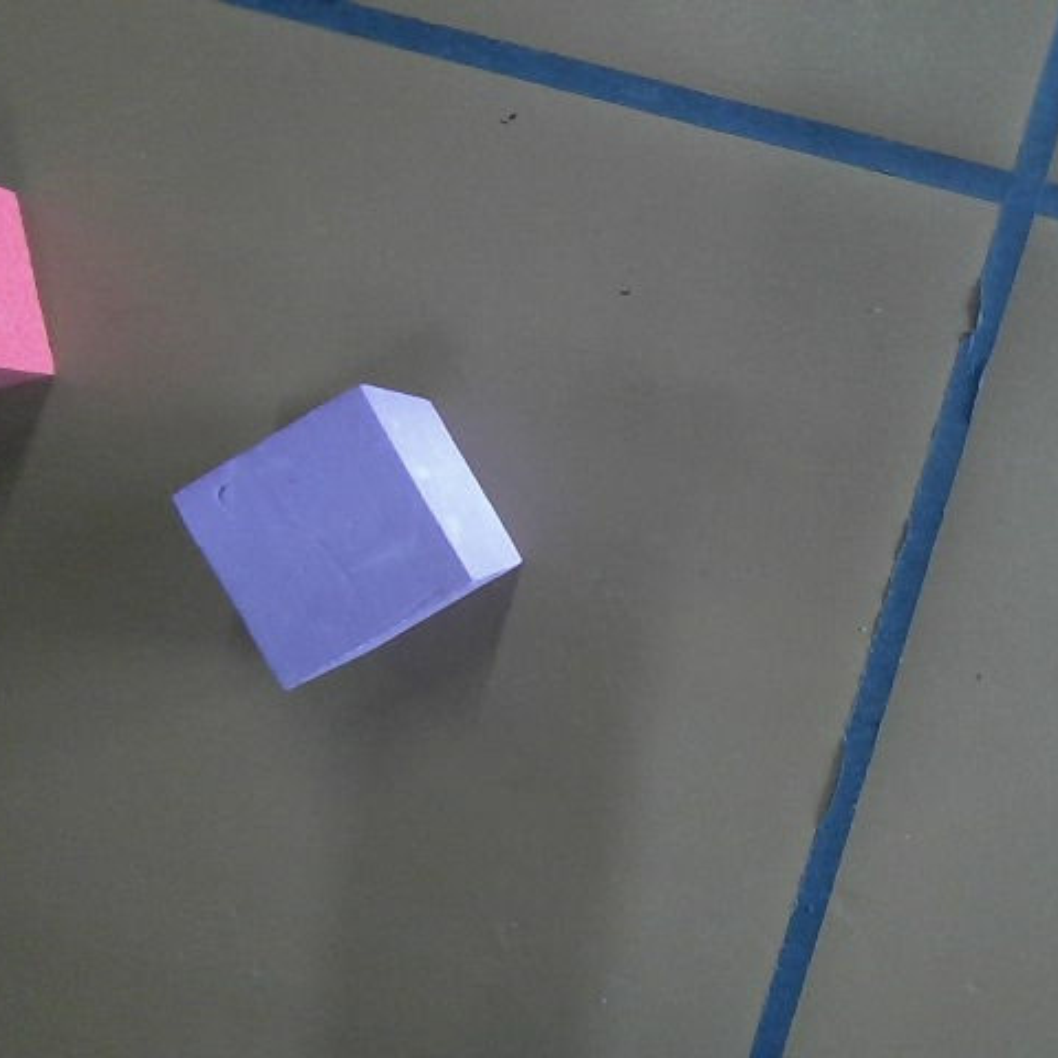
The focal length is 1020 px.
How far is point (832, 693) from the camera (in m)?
0.320
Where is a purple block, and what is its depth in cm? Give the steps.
Location: (351, 527)
Endpoints: (286, 426), (404, 628)
Apparent size = sqrt((404 - 286)**2 + (628 - 426)**2) = 234 px
Real size ~ 6.1 cm
Distance from the camera = focal length * real size / apparent size = 1020 * 6.1 / 234 = 26.6 cm
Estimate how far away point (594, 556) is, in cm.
32.3
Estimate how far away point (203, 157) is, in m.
0.323
